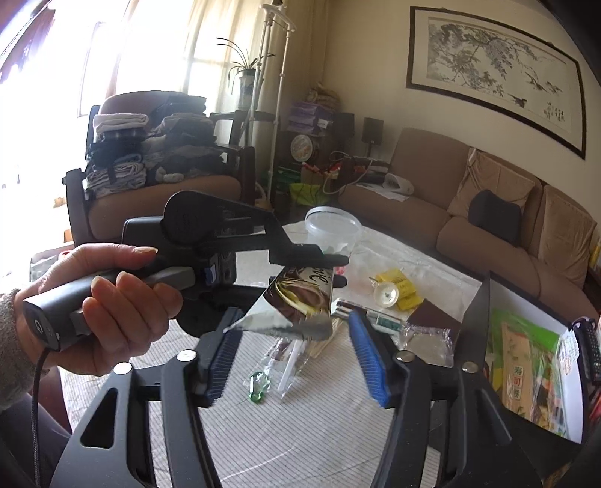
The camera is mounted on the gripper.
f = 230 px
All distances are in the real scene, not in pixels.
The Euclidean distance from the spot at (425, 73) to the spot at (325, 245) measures 1940mm.
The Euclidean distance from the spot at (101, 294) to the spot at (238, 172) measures 1035mm.
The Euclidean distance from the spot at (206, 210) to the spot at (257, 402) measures 215mm.
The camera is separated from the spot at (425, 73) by 1249mm.
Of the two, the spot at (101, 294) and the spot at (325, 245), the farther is the spot at (325, 245).
